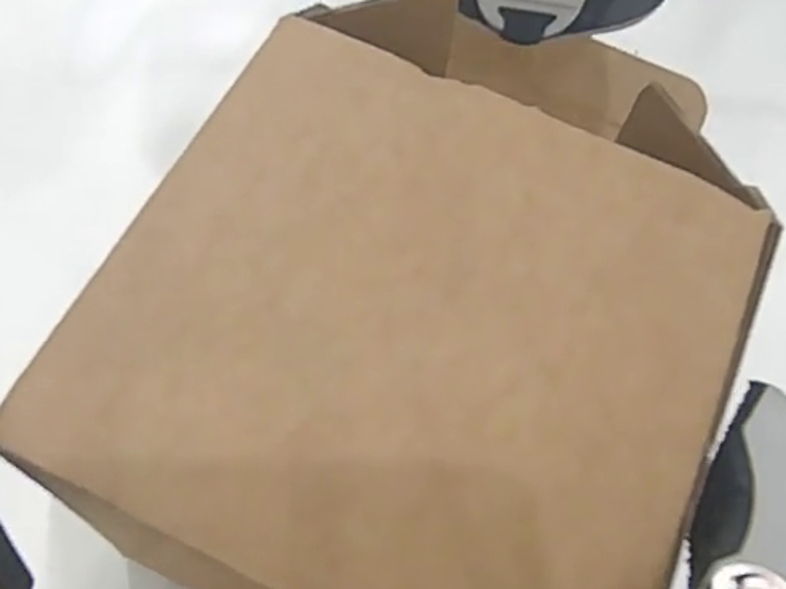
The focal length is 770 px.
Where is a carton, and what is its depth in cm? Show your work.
Position in the image: (398, 374)
Endpoints: (158, 187), (701, 473)
Apparent size = √((701 - 158)² + (473 - 187)²) = 614 px
Real size ≈ 8.0 cm
Depth = focal length · real size / apparent size = 770 · 8.0 / 614 = 10.0 cm
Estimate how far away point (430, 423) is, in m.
0.093
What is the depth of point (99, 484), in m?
0.088
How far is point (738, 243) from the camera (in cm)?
11.0
